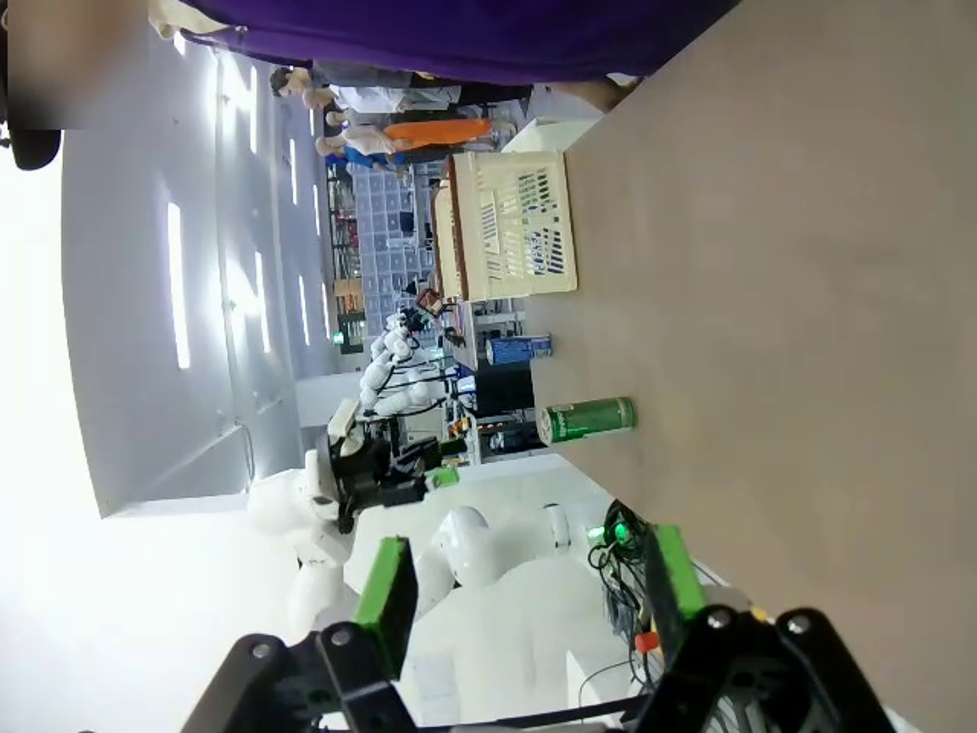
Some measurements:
Operator: I need the width of the basket located at (513, 228). Answer in centimeters.
Robot: Around 17.7 cm.
Operator: In terms of depth, which comes first from the camera: the green can located at (588, 420) or the blue can located at (519, 350)?
Robot: The green can.
Operator: Camera-to-basket located at (513, 228) range in centimeters?
Robot: Around 85.7 cm.
